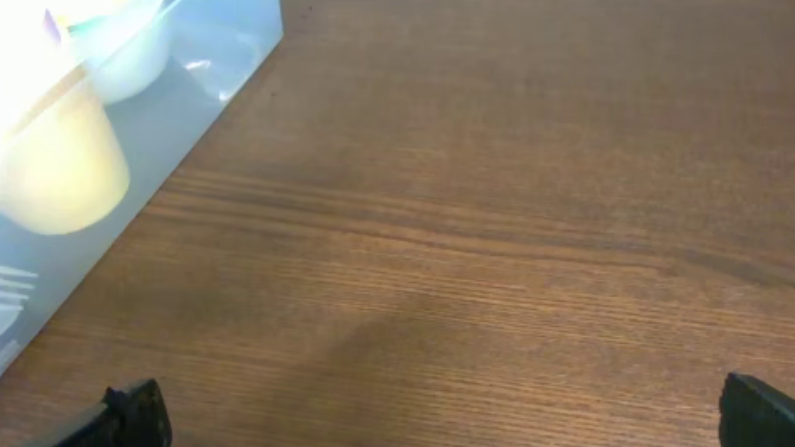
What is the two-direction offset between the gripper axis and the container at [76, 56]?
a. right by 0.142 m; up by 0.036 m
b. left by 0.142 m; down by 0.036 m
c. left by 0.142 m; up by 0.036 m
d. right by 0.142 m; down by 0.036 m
c.
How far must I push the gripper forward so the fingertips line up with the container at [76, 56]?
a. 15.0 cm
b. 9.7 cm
a.
